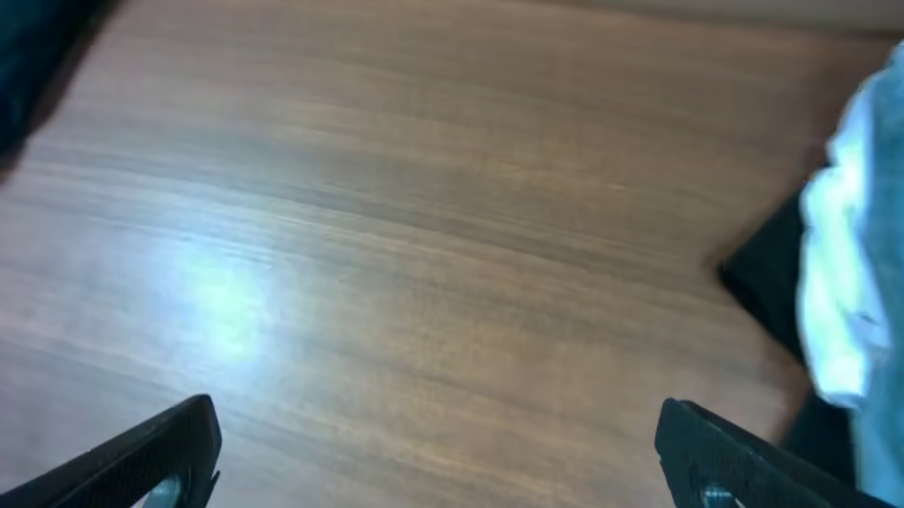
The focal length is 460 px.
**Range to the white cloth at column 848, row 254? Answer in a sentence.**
The photo places the white cloth at column 848, row 254 at a depth of 10.8 in.

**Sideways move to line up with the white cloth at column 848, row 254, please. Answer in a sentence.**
The side offset from the fingertips to the white cloth at column 848, row 254 works out to 9.5 in to the right.

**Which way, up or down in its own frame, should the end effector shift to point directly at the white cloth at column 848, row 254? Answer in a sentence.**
For pointing at the white cloth at column 848, row 254, the required vertical shift in gripper coordinates is down.

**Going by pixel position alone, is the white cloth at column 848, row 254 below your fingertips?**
No.

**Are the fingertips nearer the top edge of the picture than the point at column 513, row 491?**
Yes.

